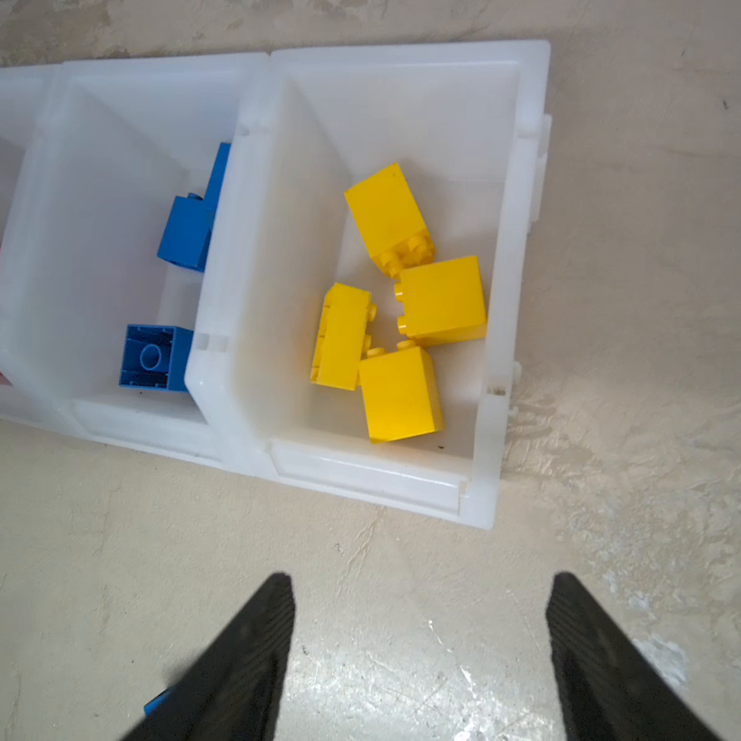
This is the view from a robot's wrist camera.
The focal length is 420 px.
The side of the image the blue lego at (x=154, y=348) must move toward to reach the yellow lego at (x=397, y=238) is the right.
direction to move the blue lego at (x=154, y=348) to reach the yellow brick at (x=343, y=341), left or right: right
